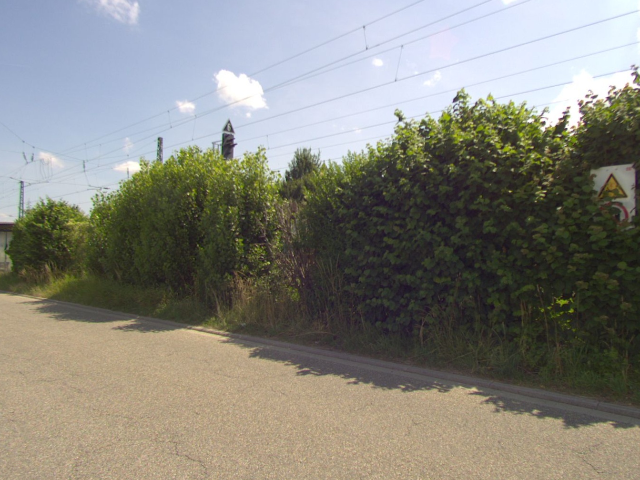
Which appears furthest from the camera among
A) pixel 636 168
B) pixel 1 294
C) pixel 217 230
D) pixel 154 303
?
pixel 1 294

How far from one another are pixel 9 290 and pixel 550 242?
17.2 meters

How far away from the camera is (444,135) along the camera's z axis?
6.90 metres

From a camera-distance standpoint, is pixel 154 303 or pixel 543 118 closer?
pixel 543 118

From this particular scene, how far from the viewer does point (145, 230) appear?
11.6m

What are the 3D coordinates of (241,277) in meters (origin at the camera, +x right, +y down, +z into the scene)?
(-1.54, 0.71, 9.39)

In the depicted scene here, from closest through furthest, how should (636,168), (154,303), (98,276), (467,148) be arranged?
1. (636,168)
2. (467,148)
3. (154,303)
4. (98,276)

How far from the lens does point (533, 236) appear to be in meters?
5.96

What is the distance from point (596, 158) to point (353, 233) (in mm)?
3589

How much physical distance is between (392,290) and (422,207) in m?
1.34

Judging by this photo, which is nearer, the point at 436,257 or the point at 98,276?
the point at 436,257

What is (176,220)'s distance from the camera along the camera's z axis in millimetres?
10891

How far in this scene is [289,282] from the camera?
8493 millimetres

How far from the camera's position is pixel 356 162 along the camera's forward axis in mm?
8440

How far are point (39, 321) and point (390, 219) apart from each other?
7.66 metres

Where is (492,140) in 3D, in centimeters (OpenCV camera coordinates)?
(232, -130, 632)

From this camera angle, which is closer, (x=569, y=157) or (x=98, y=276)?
(x=569, y=157)

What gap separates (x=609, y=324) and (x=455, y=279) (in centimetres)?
187

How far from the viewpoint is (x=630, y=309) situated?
5.16 m

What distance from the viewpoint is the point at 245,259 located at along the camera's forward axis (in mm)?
9598

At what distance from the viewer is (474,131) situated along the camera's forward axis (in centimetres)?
623

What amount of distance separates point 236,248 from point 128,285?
15.2ft

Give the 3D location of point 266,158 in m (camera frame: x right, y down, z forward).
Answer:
(-1.12, -1.66, 10.03)
